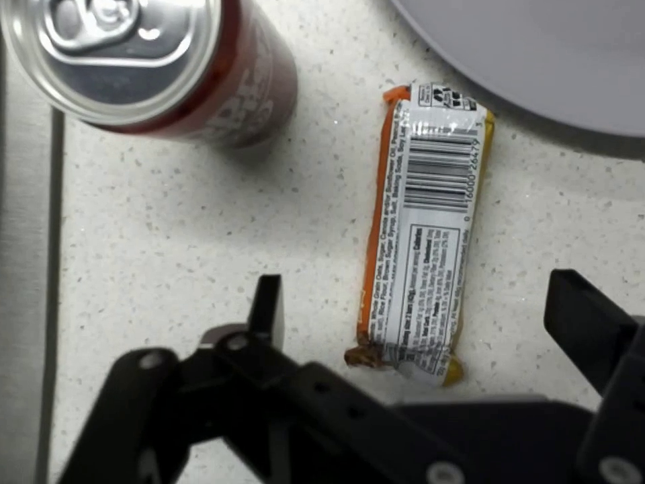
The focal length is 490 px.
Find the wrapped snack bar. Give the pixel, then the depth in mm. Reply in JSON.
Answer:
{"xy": [426, 234], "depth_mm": 191}

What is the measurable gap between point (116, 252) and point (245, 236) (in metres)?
0.063

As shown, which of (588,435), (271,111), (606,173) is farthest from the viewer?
(606,173)

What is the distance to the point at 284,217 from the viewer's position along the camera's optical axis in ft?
0.729

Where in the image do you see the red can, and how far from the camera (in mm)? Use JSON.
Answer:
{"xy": [150, 71], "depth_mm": 116}

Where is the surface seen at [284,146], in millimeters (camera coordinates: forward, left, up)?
(218, 17, 43)

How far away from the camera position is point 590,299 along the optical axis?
13.5 centimetres

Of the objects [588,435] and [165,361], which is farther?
[165,361]

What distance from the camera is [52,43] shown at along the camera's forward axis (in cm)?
11.6

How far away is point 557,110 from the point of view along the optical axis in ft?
0.623

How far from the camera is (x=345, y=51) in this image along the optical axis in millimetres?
209

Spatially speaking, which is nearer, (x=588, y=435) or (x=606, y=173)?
(x=588, y=435)

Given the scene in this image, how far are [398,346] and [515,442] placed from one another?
0.116 meters

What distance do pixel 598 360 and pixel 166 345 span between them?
183mm

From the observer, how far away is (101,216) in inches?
9.10

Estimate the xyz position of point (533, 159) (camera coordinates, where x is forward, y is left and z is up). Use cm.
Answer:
(20.8, -8.9, 3.5)

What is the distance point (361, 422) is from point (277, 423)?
0.022 meters

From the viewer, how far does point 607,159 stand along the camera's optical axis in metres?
0.205

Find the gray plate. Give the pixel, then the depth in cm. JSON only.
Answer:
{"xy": [594, 60], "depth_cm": 19.5}

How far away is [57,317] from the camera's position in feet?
0.792

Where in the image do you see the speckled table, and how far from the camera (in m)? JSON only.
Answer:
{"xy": [190, 234], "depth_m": 0.228}
